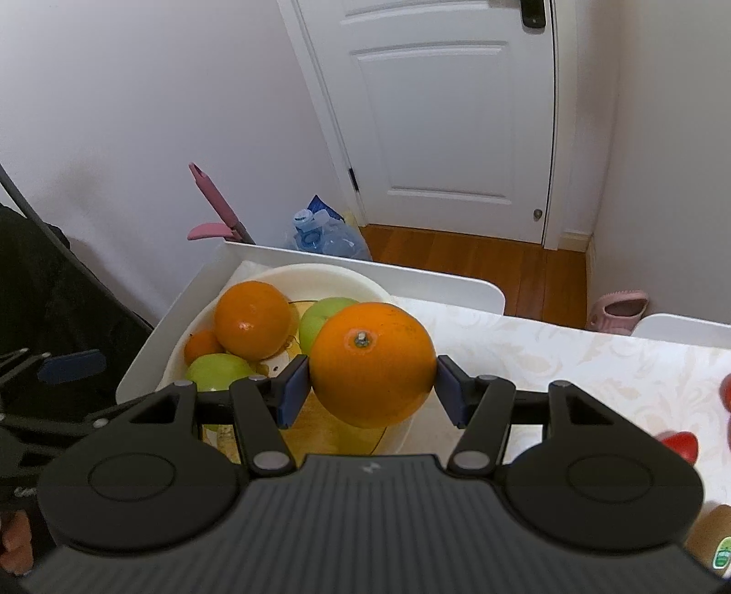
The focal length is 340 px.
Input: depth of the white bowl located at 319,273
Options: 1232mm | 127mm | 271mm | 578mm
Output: 271mm
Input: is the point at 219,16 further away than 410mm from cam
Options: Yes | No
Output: Yes
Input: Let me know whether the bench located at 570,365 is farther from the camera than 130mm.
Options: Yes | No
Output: Yes
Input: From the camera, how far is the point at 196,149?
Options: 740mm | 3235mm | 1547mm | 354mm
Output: 740mm
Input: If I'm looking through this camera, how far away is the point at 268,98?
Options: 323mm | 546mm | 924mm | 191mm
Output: 924mm
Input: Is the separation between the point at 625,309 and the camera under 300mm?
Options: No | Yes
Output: No
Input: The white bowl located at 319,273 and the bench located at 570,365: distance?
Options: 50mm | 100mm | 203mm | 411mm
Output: 203mm
